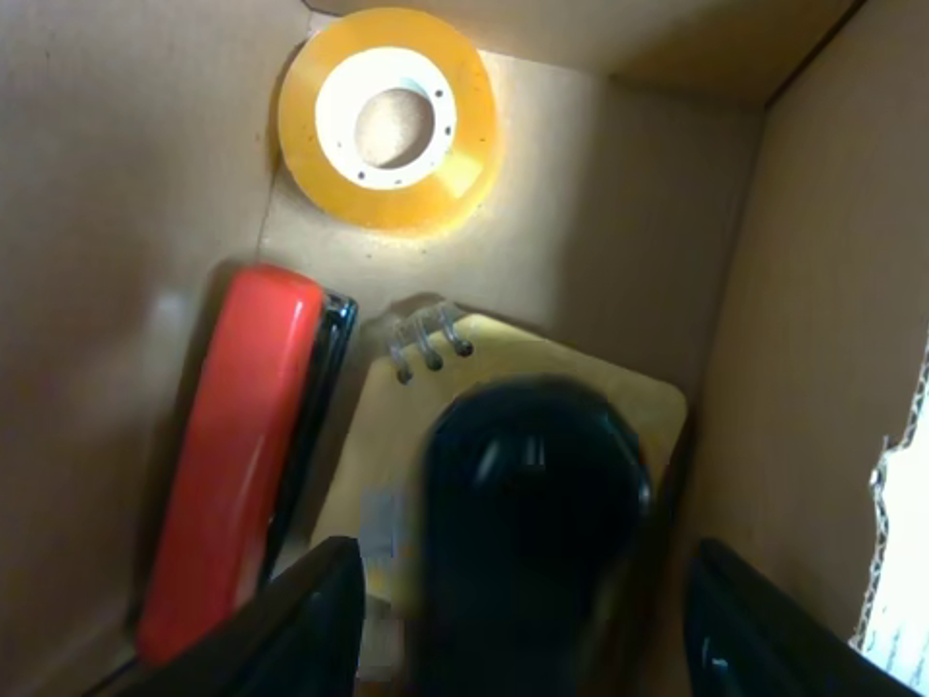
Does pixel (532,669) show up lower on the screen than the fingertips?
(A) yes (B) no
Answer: A
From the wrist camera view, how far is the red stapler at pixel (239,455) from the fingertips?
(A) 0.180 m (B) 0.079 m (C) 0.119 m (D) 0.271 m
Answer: B
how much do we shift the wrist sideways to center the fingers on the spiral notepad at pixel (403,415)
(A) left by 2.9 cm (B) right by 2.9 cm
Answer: A
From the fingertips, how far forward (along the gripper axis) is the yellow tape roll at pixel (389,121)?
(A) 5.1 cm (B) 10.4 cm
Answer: B
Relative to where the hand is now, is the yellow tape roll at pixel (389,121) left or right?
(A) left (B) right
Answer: A
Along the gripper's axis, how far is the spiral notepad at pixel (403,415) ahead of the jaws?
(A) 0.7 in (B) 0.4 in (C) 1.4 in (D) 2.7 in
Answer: D
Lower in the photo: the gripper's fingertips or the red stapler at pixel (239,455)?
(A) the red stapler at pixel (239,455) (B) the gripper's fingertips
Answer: B
